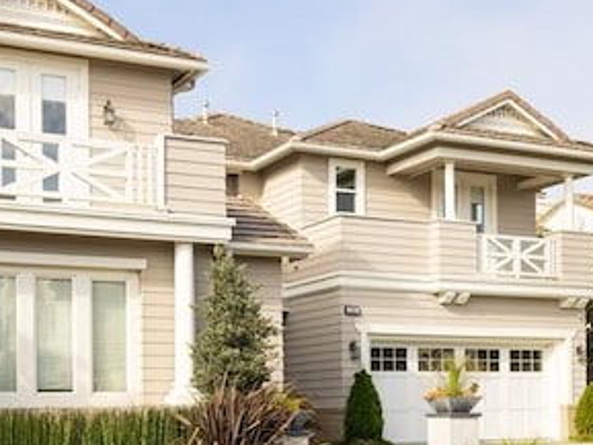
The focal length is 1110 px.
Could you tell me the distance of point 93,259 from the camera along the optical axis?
15538 millimetres

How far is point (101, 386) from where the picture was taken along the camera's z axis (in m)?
15.6

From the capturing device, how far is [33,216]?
14645mm

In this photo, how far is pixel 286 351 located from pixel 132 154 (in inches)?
336

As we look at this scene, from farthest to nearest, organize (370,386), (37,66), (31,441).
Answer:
1. (370,386)
2. (37,66)
3. (31,441)

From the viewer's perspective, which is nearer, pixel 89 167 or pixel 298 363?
pixel 89 167

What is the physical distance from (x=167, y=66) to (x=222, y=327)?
492 centimetres

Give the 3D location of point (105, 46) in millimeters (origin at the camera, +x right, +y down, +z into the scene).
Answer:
(-2848, -2629, 16572)

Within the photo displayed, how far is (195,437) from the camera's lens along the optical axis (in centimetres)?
1323

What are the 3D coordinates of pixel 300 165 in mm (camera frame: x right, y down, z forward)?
(78, -1200, 23413)

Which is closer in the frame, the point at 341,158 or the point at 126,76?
the point at 126,76

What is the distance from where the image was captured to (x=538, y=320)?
2349 centimetres

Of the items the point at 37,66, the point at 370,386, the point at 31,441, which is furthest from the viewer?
the point at 370,386

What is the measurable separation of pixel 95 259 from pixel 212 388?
2728mm

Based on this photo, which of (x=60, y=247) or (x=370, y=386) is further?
(x=370, y=386)

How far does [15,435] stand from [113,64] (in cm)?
628

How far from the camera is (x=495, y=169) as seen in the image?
2397 cm

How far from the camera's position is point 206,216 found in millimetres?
15986

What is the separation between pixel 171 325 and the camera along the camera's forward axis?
16.1 metres

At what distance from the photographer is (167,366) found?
15996 mm

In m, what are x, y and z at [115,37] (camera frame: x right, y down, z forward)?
(-2.77, -2.82, 17.02)

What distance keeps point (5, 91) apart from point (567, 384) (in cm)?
1353

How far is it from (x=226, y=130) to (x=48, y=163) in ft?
39.1
